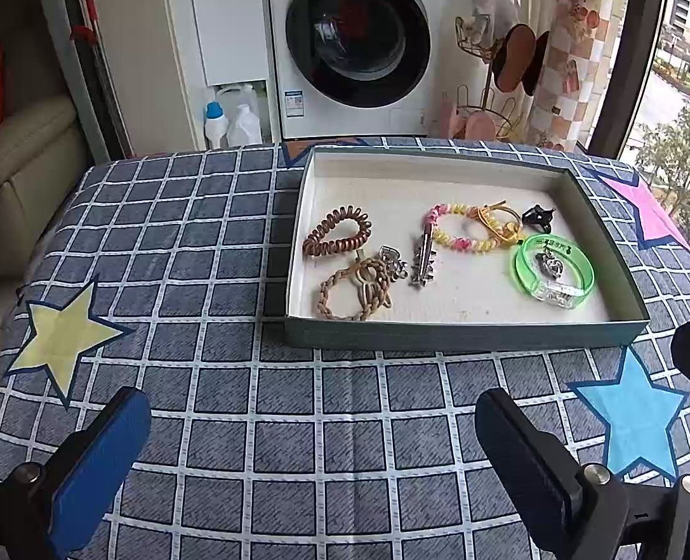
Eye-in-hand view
What depth does the camera see the spot at pixel (87, 377) at (inches)? Roughly is fine. Leave out the unit.
10

Compared with the spot at pixel (209, 277), is the spot at pixel (333, 37) farther from the camera? Yes or no?
yes

Give me the range from the camera to the spot at pixel (480, 550). Measure in inches. Roughly is fine. Leave out the unit.
7

Estimate depth: the spot at pixel (255, 302). Measure in inches. Roughly is fine. Leave out the unit.
12

How far does the camera sit from the spot at pixel (133, 273) (inches)? Roughly is fine. Leave out the unit.
12

Report the point-to-point distance between the spot at pixel (209, 277) and the spot at pixel (255, 302). Measure in inches. Roughly is fine. Leave out the unit.
2

How far does the camera sit from the spot at pixel (220, 82) (inches)? Roughly is fine. Leave out the unit.
50

